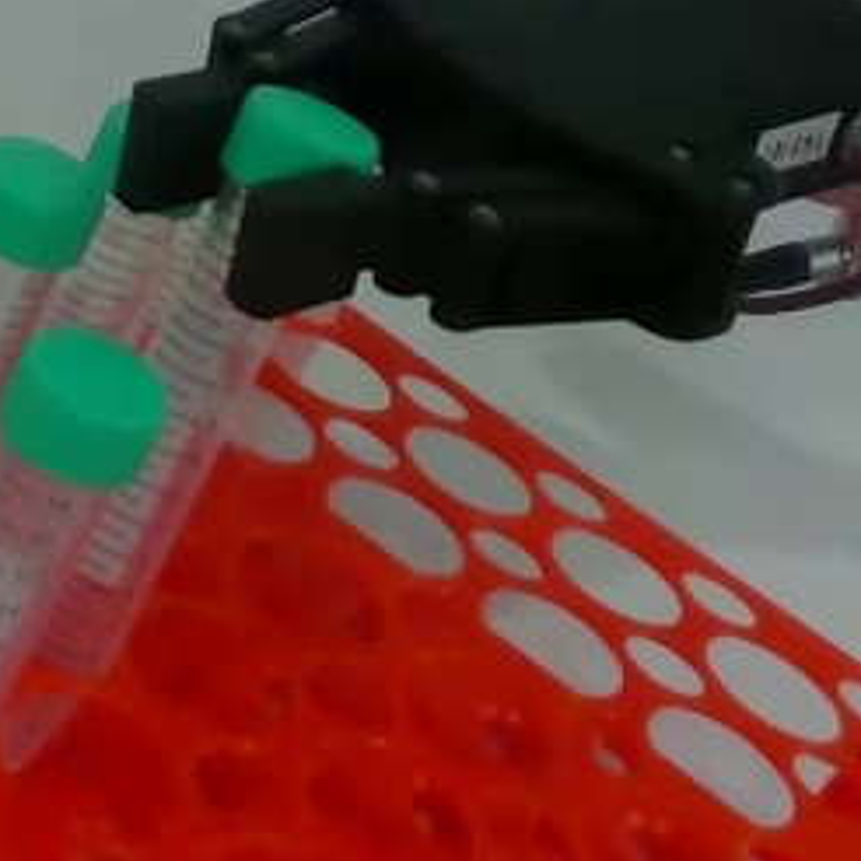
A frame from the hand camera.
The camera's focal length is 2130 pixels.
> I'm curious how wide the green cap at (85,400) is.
0.8 inches.
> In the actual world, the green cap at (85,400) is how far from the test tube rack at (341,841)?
3.7 inches.
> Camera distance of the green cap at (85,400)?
10.8 inches.
